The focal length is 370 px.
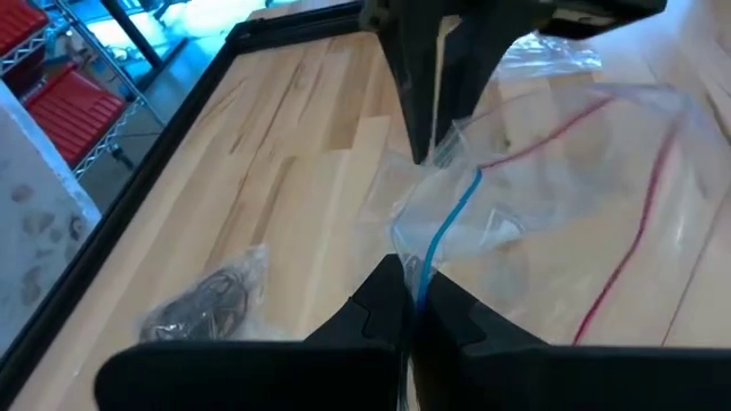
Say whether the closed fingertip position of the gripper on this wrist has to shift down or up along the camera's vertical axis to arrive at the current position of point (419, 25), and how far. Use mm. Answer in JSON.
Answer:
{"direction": "up", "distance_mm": 95}

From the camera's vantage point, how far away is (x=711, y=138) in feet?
1.027

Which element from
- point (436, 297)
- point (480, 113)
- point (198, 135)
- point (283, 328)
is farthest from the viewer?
point (198, 135)

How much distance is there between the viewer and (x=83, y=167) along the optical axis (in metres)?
1.316

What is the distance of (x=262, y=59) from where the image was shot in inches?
24.69

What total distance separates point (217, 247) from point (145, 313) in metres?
0.090

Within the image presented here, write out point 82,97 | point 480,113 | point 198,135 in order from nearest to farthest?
point 480,113 < point 198,135 < point 82,97

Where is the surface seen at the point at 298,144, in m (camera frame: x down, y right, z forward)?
(-0.080, -0.087, 0.458)

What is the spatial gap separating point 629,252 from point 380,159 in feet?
0.787

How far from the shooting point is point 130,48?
291.7cm

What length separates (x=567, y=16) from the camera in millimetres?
182

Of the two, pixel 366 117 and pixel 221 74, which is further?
pixel 221 74

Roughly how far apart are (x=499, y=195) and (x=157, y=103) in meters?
2.656

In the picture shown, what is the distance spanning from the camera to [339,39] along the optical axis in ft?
1.970

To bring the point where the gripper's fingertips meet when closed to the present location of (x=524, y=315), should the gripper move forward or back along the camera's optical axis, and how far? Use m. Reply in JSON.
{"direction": "forward", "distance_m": 0.156}

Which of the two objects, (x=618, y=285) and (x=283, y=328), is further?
(x=283, y=328)

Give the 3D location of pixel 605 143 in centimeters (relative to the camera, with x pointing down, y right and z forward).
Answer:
(-6.1, 21.8, 33.8)

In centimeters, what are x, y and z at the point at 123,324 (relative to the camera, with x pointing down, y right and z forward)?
(11.3, -23.8, 35.6)

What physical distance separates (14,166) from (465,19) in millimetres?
1384

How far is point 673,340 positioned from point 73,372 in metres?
0.482

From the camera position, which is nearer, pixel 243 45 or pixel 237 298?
pixel 237 298

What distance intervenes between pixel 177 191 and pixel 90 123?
1229 millimetres

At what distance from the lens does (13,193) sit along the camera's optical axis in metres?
1.098

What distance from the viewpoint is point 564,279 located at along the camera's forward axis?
0.273 metres

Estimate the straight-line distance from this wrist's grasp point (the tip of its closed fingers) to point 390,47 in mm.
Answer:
120

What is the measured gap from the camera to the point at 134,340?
0.341 metres

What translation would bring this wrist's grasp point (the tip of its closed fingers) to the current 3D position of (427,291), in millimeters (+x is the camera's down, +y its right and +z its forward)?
(-1, 3, -30)
